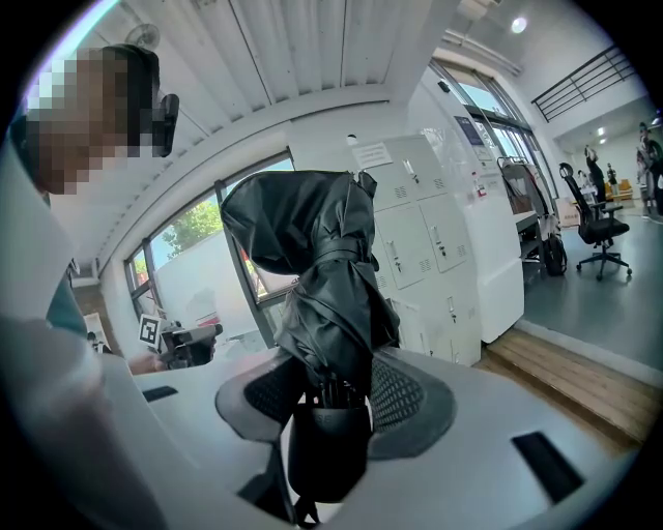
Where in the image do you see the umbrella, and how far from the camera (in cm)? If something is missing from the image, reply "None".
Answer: (317,278), 10.2 cm
